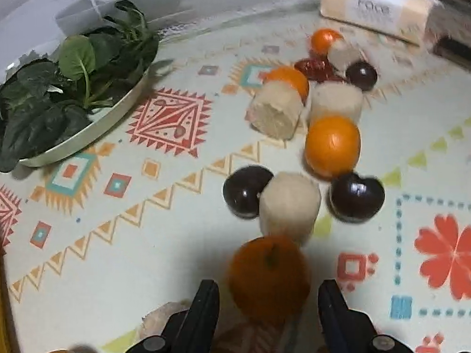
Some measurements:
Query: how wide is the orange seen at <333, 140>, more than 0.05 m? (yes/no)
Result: No.
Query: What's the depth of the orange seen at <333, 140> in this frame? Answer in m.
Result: 0.15
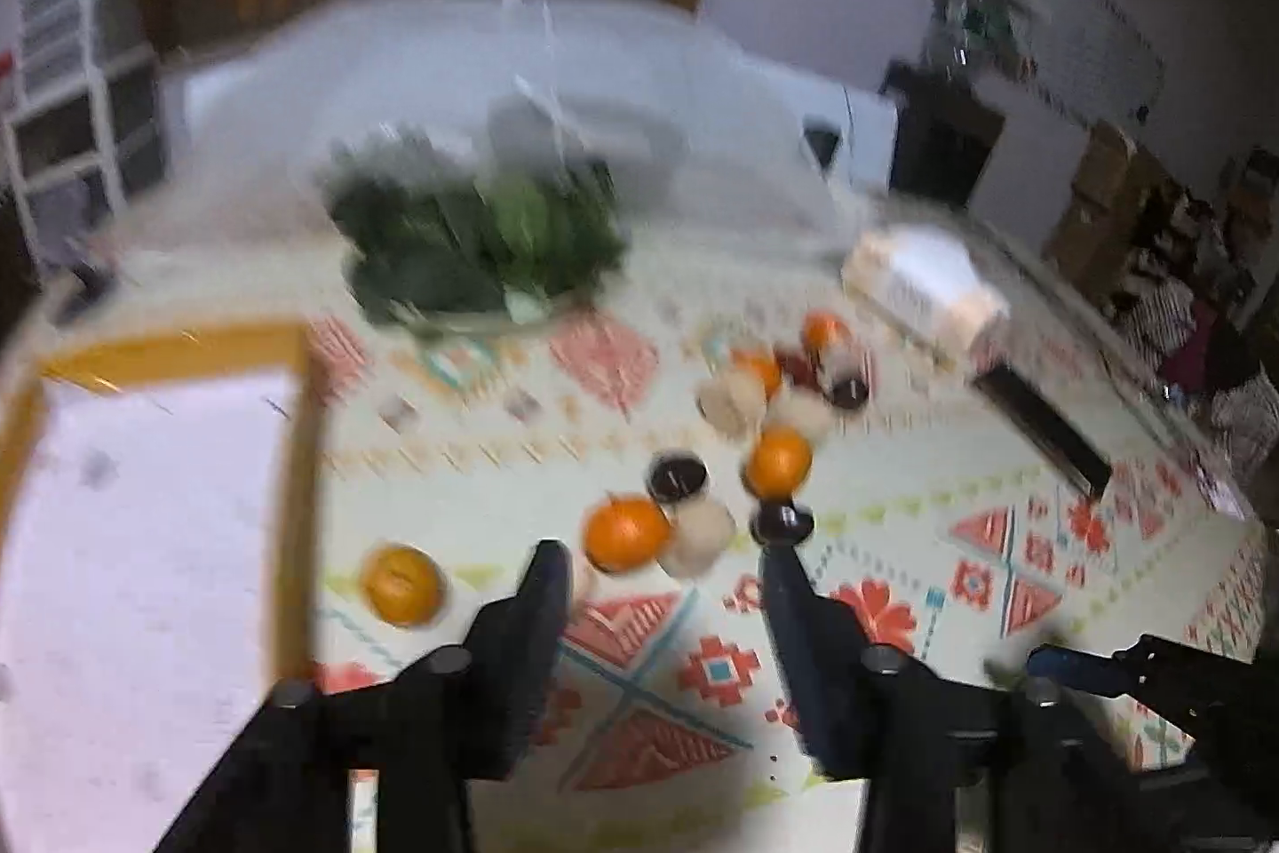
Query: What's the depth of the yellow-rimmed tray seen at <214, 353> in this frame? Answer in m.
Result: 0.23
